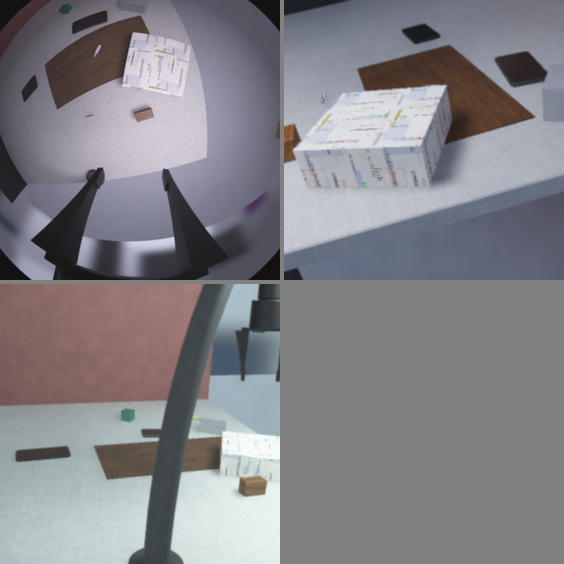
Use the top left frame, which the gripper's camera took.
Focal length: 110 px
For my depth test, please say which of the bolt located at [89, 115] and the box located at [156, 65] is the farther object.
the bolt
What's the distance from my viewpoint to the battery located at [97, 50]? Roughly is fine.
25 cm
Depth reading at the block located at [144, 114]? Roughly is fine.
32 cm
